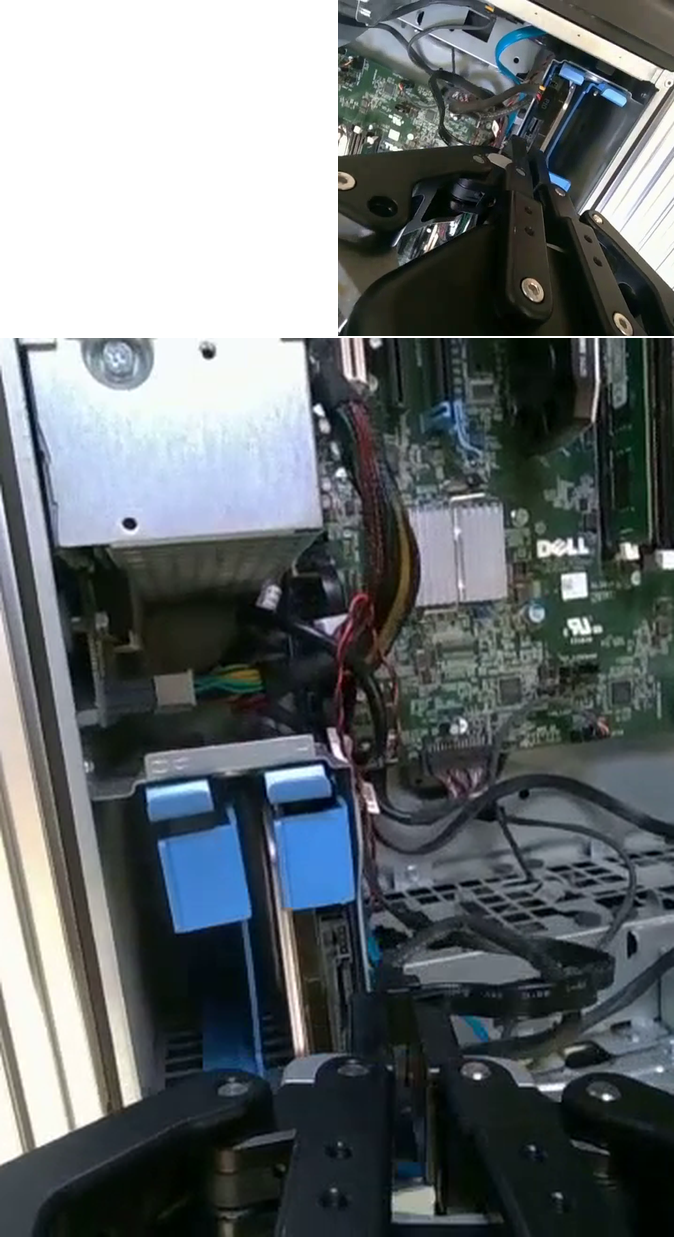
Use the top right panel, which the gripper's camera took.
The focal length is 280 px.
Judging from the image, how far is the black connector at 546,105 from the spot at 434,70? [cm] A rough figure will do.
About 20 centimetres
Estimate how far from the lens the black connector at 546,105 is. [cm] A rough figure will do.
About 20 centimetres
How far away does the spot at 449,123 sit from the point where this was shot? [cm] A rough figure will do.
About 35 centimetres
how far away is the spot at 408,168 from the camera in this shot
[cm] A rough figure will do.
About 9 centimetres
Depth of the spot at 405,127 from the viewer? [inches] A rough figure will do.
About 14 inches
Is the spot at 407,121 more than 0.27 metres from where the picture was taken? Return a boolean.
True
